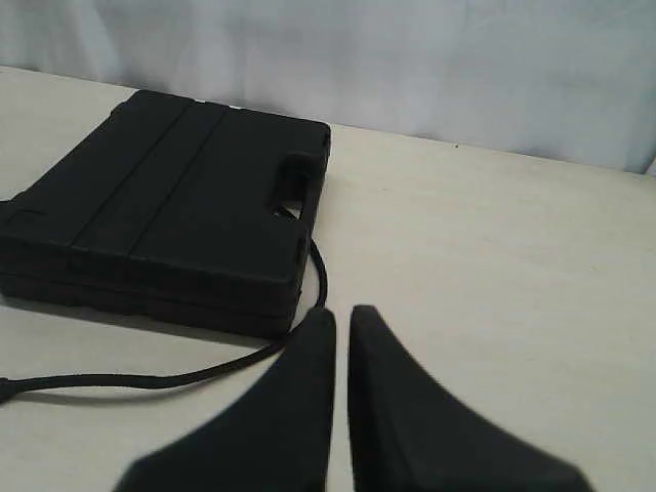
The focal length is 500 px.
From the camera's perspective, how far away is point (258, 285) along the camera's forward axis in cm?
32.7

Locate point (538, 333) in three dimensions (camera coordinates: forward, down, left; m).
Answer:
(0.409, 0.087, -0.170)

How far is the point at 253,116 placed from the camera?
1.740 feet

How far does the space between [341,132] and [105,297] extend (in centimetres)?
42.2

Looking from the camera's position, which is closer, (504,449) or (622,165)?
(504,449)

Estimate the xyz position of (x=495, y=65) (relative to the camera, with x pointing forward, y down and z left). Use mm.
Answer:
(652, -206, -216)

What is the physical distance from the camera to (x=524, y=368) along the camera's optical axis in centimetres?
37.5

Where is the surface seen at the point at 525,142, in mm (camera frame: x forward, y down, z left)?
(706, -115, -276)

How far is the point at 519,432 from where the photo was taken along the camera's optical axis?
32.8 cm

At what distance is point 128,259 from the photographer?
0.328 metres

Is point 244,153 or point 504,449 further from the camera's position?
point 244,153

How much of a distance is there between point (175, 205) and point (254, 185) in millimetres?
69

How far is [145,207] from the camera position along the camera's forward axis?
14.57 inches

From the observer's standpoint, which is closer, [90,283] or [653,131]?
[90,283]

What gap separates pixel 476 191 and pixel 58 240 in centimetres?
44.6

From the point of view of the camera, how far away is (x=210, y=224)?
36.2cm

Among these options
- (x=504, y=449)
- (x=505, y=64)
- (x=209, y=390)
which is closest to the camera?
(x=504, y=449)

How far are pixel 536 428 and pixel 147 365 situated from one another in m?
0.256

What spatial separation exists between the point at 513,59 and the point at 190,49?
42.4 centimetres

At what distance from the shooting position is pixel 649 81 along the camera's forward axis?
64.9 centimetres

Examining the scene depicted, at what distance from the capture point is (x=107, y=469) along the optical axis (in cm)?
27.2

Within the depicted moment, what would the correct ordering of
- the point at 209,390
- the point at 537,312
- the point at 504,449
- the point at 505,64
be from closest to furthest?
the point at 504,449, the point at 209,390, the point at 537,312, the point at 505,64

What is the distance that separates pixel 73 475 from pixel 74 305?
0.416 ft
